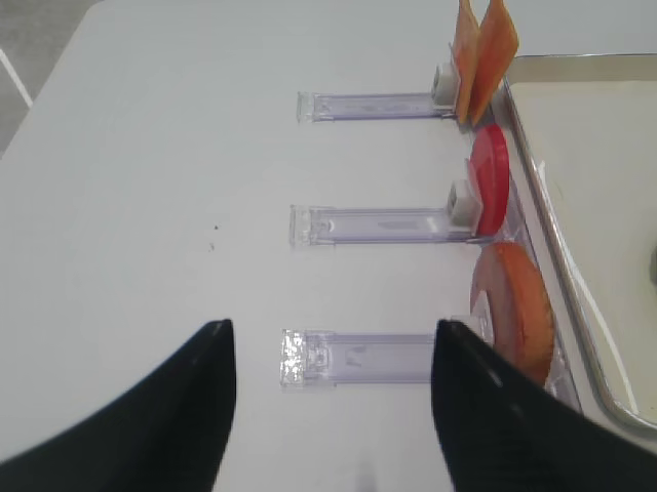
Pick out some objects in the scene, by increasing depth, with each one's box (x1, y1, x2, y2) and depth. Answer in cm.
1. brown round disc: [470, 242, 554, 385]; 25.2 cm
2. clear plastic rail: [280, 294, 495, 388]; 34.2 cm
3. red round disc: [469, 124, 509, 236]; 35.2 cm
4. clear plastic rail: [289, 206, 474, 246]; 41.1 cm
5. orange flat piece: [468, 0, 519, 125]; 41.3 cm
6. orange flat piece: [452, 0, 479, 124]; 43.6 cm
7. beige metal tray: [505, 54, 657, 429]; 47.1 cm
8. clear plastic rail: [297, 92, 454, 123]; 50.4 cm

